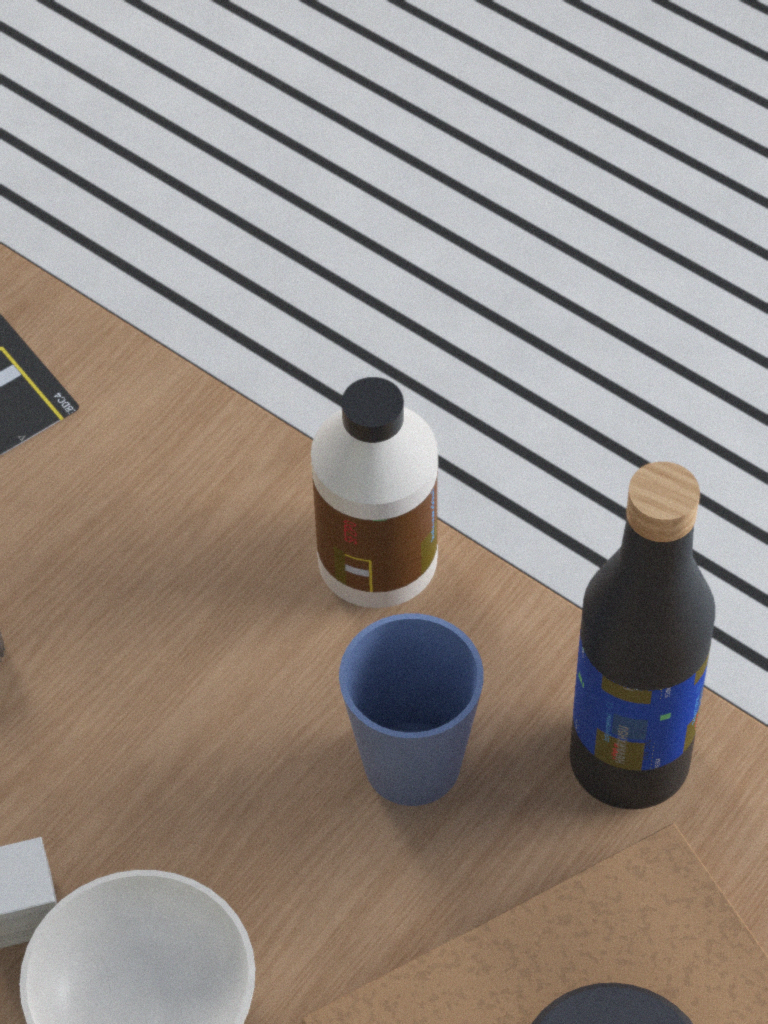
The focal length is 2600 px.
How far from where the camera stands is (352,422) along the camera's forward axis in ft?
4.074

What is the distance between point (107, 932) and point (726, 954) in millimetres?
290

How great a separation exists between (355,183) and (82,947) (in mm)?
1357

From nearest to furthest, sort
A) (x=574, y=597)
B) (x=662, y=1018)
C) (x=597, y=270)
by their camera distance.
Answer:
(x=662, y=1018)
(x=574, y=597)
(x=597, y=270)

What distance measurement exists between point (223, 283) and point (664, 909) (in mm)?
1290

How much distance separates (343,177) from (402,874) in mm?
1320

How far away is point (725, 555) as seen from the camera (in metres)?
2.232

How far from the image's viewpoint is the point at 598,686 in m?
1.195

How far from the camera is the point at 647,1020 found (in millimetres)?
1145

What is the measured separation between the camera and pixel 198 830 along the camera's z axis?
1.272 metres

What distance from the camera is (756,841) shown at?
4.146 feet

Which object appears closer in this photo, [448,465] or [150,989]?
[150,989]

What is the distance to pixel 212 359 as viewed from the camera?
7.741 feet

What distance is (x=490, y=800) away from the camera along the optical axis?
1.278 meters

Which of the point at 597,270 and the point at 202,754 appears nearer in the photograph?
the point at 202,754

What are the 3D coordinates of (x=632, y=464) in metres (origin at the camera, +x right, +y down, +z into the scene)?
(0.218, -0.042, 2.287)

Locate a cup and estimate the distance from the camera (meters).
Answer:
(411,695), 1.282 meters

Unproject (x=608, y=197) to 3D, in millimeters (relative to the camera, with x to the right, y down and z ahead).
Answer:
(212, -297, 2461)
